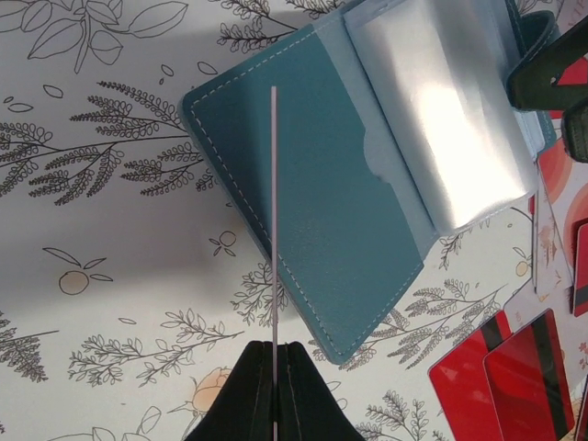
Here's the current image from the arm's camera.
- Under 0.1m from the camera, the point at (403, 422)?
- no
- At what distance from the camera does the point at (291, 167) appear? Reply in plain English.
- I'd estimate 0.129m.
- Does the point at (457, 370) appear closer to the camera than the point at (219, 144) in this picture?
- no
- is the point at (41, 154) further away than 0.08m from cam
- yes
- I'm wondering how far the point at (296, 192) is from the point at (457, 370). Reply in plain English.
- About 0.135m apart.
